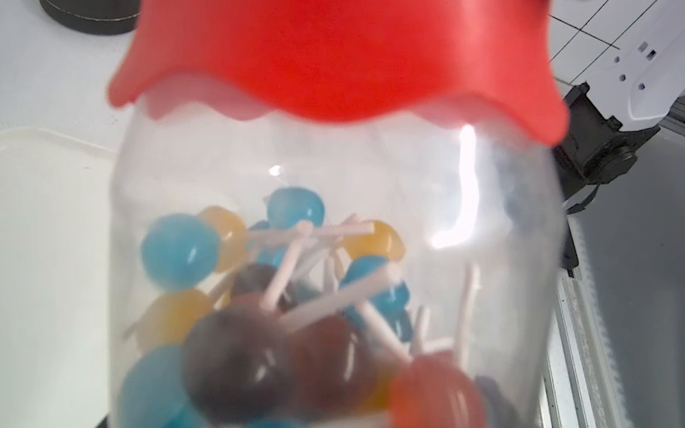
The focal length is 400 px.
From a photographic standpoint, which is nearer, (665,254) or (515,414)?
(515,414)

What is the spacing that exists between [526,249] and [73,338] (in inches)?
11.67

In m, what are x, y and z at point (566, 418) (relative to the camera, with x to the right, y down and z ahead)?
(0.197, 0.168, 0.402)

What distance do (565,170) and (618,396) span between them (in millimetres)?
217

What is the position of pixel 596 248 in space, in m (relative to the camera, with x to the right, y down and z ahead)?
(0.310, 0.036, 0.537)

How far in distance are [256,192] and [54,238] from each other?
0.29m

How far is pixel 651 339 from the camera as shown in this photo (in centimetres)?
49.5

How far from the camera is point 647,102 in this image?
39.9 cm

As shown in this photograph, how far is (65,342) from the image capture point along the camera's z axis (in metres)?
0.26

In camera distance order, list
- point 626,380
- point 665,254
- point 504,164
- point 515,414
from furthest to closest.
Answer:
point 665,254
point 626,380
point 515,414
point 504,164

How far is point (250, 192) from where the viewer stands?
3.48 inches

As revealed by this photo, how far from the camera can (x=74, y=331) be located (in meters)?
0.27

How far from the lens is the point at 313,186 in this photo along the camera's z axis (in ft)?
0.19

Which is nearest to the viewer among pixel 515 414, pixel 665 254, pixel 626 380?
pixel 515 414

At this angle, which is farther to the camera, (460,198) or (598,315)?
(598,315)

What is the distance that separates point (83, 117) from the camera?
0.34 m

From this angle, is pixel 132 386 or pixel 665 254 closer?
pixel 132 386

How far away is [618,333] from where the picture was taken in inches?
18.93

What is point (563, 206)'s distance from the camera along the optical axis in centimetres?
51.6

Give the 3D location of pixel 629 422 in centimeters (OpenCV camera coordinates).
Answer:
(26.6, 18.0, 42.7)

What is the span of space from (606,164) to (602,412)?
224 millimetres

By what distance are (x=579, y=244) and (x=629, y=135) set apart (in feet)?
0.49

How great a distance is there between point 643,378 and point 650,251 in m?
0.19
